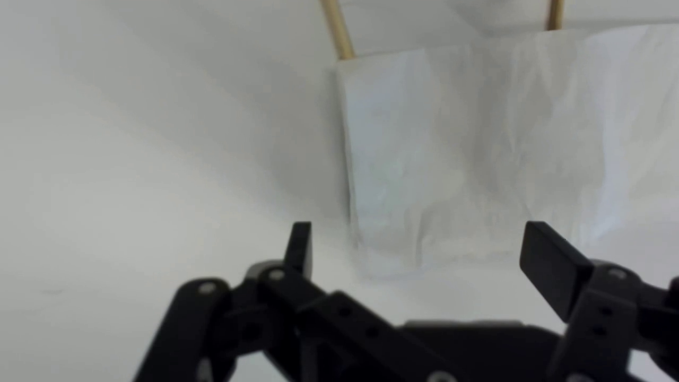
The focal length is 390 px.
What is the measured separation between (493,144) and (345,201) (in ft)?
0.282

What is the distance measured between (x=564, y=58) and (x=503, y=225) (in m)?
0.095

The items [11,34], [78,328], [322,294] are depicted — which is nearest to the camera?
[322,294]

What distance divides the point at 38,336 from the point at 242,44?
6.83 inches

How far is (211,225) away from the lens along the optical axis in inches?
7.64

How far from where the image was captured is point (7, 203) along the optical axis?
17.7 centimetres

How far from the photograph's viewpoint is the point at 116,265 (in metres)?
0.191

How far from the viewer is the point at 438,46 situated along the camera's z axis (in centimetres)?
19.4

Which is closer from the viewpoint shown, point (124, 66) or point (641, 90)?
point (124, 66)

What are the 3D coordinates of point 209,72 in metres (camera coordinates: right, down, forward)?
(-0.061, -0.055, 0.179)

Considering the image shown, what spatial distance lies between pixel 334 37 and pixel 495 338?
0.148 m

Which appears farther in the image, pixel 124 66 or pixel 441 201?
pixel 441 201

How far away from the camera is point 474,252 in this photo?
223 mm

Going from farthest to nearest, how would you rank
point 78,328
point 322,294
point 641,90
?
1. point 641,90
2. point 78,328
3. point 322,294

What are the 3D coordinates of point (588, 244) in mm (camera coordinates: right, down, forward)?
(149, 31, 235)

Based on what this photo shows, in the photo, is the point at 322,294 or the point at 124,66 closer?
the point at 322,294

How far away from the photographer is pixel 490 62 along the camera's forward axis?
20.0cm

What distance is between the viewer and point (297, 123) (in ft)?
0.625

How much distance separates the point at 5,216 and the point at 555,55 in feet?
0.918

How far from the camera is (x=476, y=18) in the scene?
0.637 feet

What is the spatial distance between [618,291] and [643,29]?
0.586 ft

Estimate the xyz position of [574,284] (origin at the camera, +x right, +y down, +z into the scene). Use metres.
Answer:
(0.075, 0.029, 0.125)

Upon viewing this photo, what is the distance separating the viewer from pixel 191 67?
177 mm
